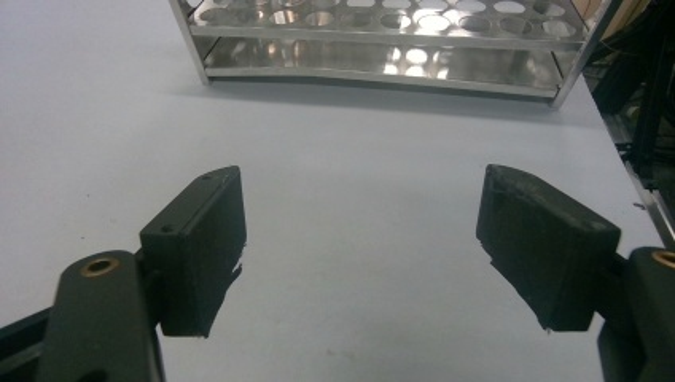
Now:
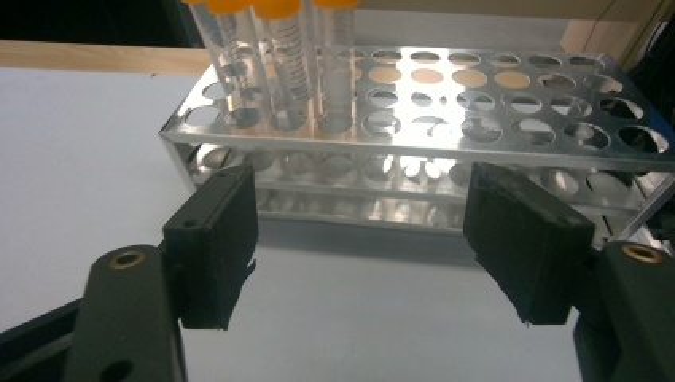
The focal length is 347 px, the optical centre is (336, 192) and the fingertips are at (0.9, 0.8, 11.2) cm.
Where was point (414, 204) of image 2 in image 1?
[427, 52]
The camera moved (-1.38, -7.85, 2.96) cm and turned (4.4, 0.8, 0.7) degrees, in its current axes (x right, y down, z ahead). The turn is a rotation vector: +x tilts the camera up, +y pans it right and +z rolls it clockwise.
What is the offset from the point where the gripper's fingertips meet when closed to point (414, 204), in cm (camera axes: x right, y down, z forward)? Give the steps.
Same point in image 1: (427, 52)
Lens distortion: small
Corrected for the turn = (427, 52) rotated by (-4.4, -0.8, -0.7) degrees = (418, 82)
Shift in y = 82 - 204 = -122 px
Pixels from centre = 82 - 192 = -110 px
Depth = (focal length × move down - pixels from centre × move ahead) / shift = (347 × (-7.85) - (-110) × 2.96) / (-122) = (-2723.95 - (-325.6)) / (-122) = -2398.35 / (-122) = 19.7 cm
Right of the camera = (x - centre x) × depth / focal length = (414 - 336) × 19.7 / 347 = 4.4 cm
Down from the camera = (y - centre y) × depth / focal length = (204 - 192) × 19.7 / 347 = 0.7 cm
Offset = (right, down, depth) - fingertips = (4.4, 0.7, 19.7) - (0.9, 0.8, 11.2) = (3.5, -0.1, 8.5) cm
Would closing now pinch that exact spot? no
